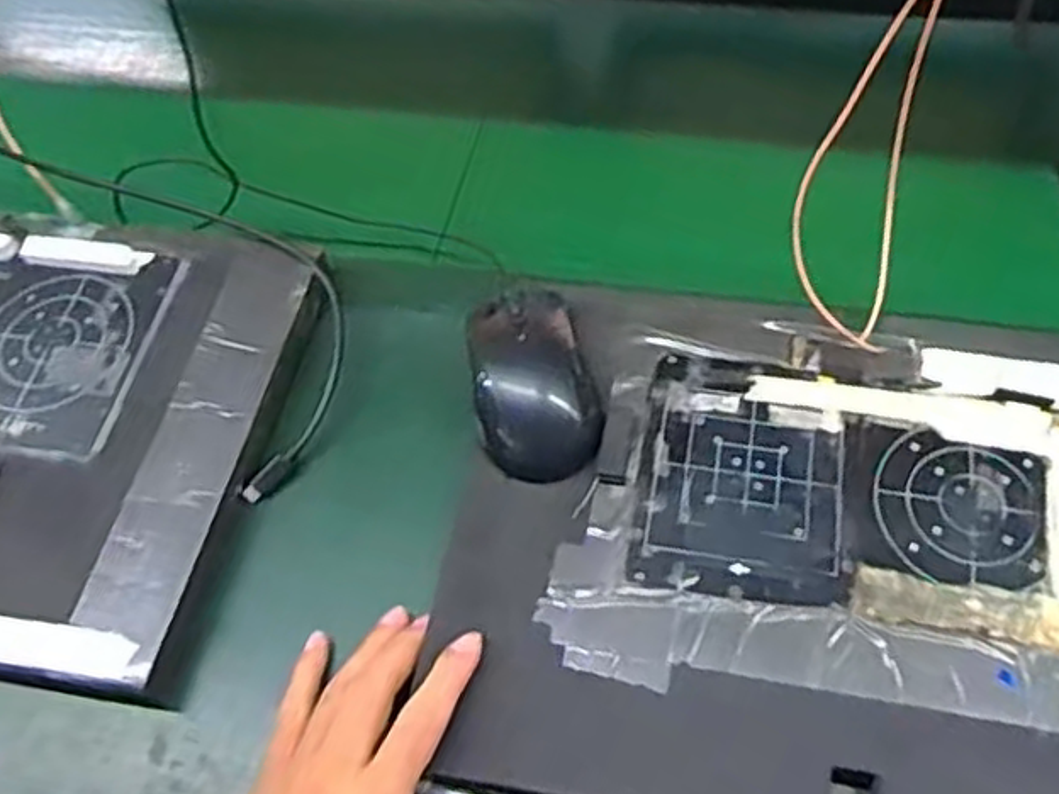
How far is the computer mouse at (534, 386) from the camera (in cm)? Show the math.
Opposite edges: (510, 290), (558, 481)
Physical size: about 10.3 cm
Apparent size = sqrt((558 - 510)^2 + (481 - 290)^2) = 197 px
Focal length: about 970 px
Distance = focal length * physical size / apparent size = 970 * 10.3 / 197 = 50.7 cm
